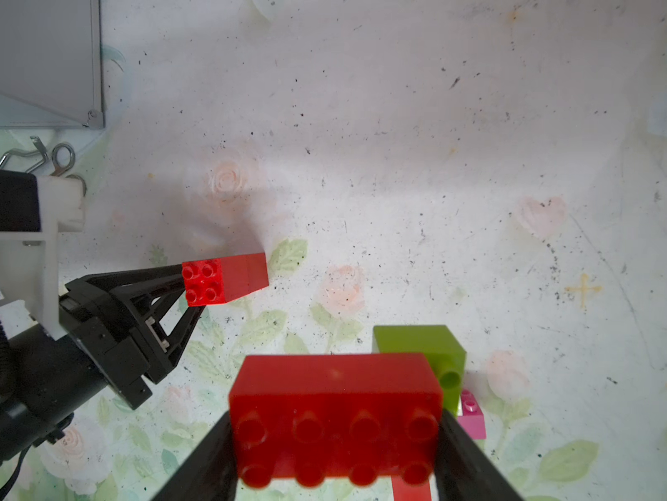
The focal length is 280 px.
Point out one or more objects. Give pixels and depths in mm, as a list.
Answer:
- long red brick (334, 390): 82 mm

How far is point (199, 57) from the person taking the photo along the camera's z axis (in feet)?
0.927

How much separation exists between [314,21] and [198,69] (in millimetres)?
122

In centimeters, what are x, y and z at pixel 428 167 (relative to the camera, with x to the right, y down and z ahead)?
(8.3, -6.6, 24.4)

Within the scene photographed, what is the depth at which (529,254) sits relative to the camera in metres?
0.231

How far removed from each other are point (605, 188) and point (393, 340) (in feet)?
0.758

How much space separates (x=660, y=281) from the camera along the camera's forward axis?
0.213m

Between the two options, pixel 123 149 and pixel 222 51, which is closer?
pixel 222 51

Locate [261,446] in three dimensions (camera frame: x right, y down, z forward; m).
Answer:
(-0.022, 0.055, 0.083)

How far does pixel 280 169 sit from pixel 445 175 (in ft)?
0.494

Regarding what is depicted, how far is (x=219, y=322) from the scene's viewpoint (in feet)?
0.964

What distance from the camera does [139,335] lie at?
184 millimetres

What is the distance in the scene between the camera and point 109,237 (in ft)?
1.035

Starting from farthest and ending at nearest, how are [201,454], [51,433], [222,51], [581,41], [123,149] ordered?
[123,149] > [222,51] > [581,41] > [51,433] > [201,454]

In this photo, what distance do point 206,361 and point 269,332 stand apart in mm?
81

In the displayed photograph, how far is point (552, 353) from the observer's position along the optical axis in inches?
9.09

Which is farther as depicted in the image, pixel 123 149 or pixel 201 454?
pixel 123 149

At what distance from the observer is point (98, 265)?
32.1 cm
